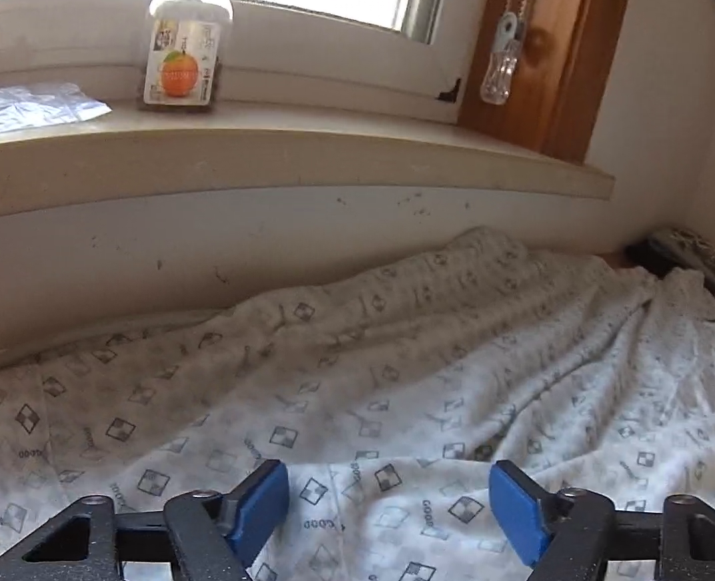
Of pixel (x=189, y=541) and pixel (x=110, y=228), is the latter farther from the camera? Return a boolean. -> true
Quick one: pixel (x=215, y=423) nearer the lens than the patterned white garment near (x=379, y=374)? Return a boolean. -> true
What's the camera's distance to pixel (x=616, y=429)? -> 234 mm
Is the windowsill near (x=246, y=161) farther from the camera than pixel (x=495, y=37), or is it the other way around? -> pixel (x=495, y=37)
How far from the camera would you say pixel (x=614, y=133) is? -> 499 mm
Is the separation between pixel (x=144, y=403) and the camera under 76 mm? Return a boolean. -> false
